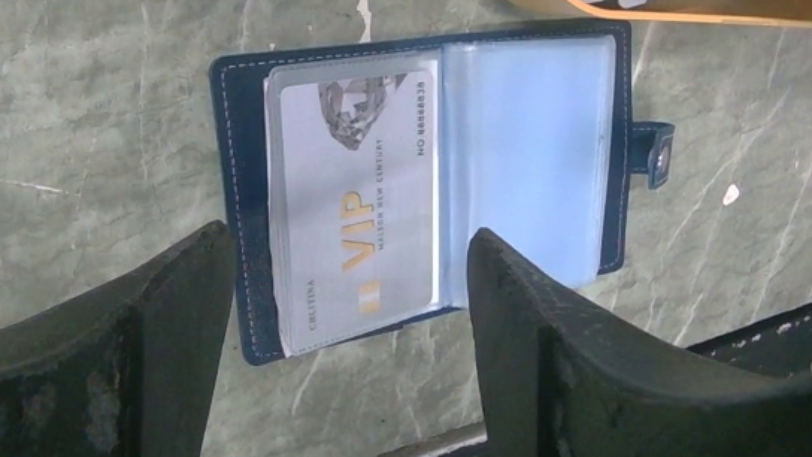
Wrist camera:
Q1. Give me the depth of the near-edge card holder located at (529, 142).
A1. 229 mm.

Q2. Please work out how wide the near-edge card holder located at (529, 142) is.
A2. 98 mm.

